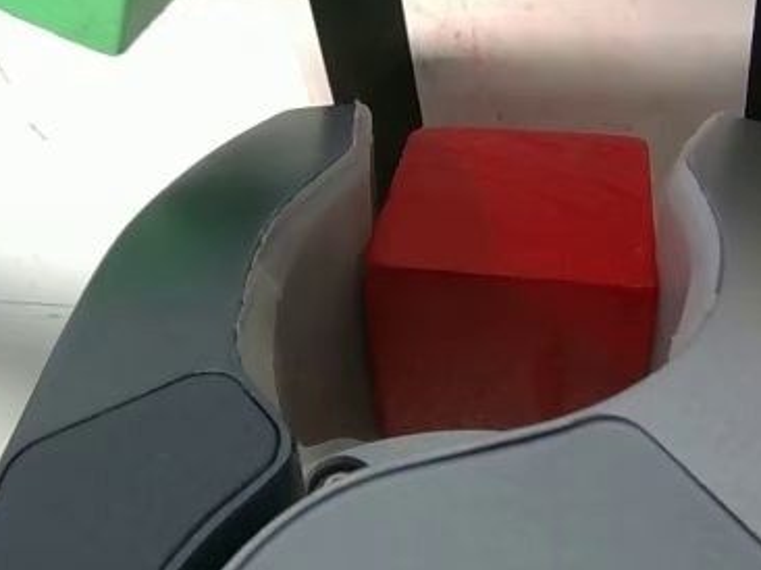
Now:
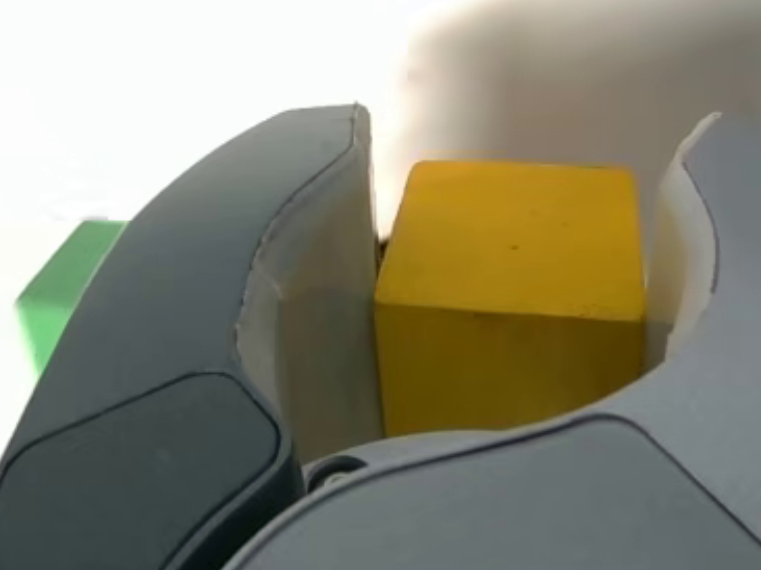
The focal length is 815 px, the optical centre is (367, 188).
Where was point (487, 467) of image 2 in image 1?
on the gripper
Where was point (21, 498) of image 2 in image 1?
on the gripper
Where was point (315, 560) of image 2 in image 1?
on the gripper
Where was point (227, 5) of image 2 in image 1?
out of view
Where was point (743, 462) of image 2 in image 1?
on the gripper
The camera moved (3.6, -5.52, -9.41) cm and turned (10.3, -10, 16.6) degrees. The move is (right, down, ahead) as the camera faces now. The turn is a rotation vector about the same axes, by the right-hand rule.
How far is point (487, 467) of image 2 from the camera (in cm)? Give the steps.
Match in image 1: it moves with the camera, so can't triangulate
Estimated depth ≈ 6.0 cm
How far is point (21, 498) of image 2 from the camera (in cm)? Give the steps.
Match in image 1: it moves with the camera, so can't triangulate
Estimated depth ≈ 6.7 cm
